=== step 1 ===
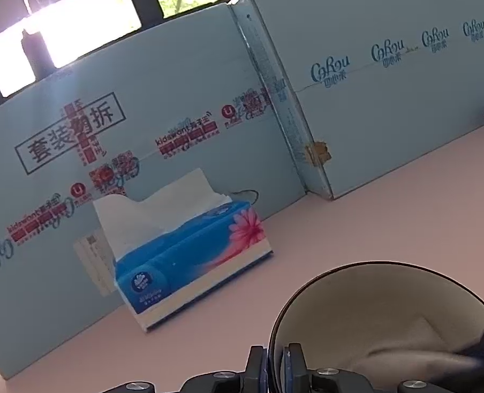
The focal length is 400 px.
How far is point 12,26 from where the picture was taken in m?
approximately 2.083 m
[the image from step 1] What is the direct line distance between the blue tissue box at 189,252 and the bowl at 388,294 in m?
approximately 0.238 m
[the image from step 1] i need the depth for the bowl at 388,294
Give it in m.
approximately 0.178 m
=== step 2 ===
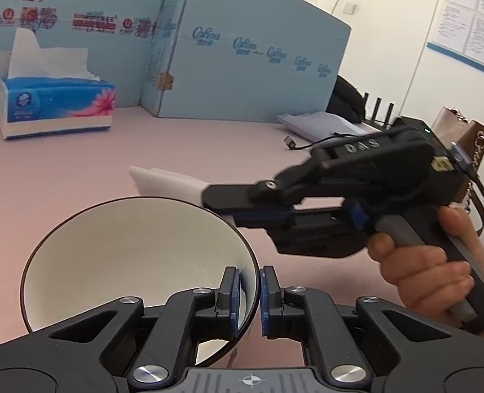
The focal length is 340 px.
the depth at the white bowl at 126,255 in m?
approximately 0.172 m
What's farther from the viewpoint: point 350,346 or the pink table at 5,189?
the pink table at 5,189
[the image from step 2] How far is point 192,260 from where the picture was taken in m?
approximately 0.171 m
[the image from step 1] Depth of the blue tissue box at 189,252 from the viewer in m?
approximately 0.383 m
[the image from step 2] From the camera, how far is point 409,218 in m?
approximately 0.218 m
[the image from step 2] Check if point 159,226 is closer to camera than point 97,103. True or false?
true
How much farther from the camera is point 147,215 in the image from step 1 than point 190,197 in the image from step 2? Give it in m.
0.236 m
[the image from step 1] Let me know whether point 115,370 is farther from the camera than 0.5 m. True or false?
false
